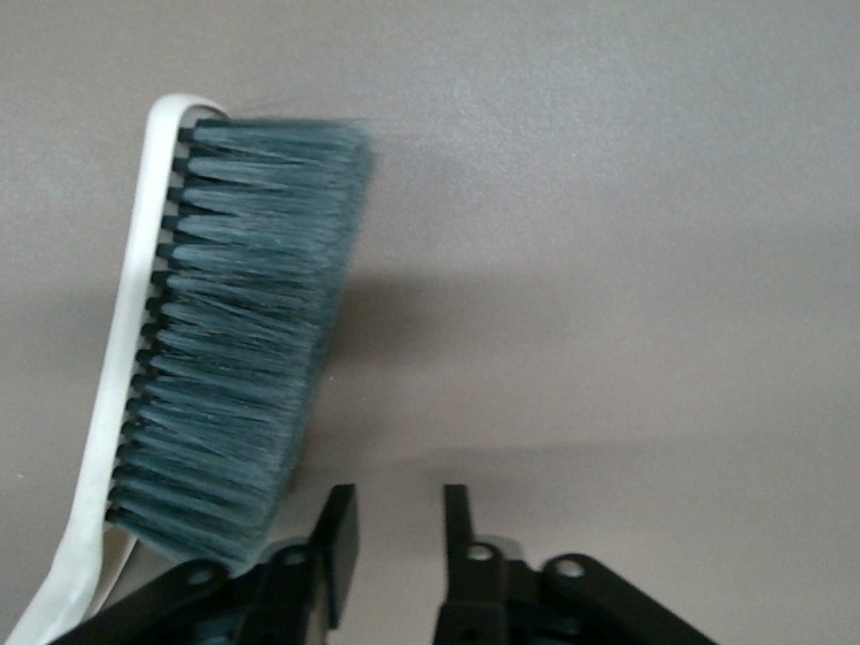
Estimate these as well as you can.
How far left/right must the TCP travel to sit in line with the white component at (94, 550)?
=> Should be 0.098 meters to the left.
